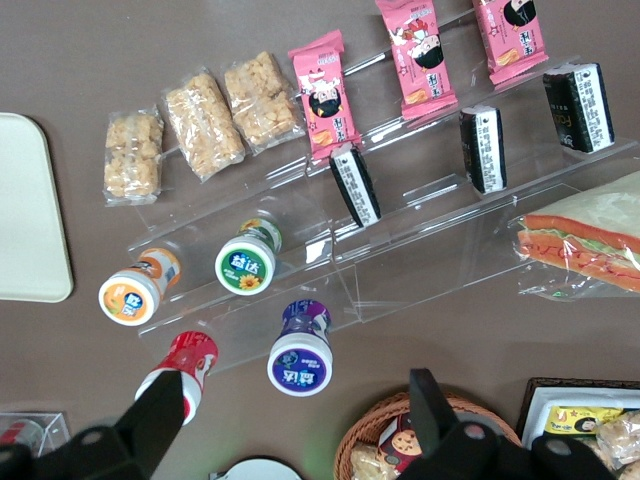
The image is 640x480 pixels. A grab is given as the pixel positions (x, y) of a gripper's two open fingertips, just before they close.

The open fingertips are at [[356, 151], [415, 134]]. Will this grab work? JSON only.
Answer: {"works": false, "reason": "finger_hits_object"}

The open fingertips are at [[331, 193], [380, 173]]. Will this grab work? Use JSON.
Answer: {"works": true}

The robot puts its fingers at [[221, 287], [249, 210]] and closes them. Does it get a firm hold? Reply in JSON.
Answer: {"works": true}

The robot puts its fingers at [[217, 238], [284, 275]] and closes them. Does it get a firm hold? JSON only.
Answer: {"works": true}

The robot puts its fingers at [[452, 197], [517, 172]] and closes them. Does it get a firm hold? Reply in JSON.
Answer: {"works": true}

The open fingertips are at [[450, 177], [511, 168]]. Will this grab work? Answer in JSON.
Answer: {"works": true}

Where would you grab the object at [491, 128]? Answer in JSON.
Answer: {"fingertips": [[443, 172], [516, 145]]}

